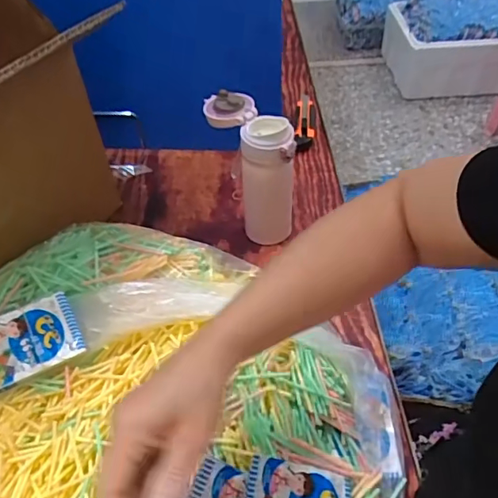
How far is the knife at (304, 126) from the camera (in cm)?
91.5
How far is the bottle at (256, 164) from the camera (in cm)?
69.1
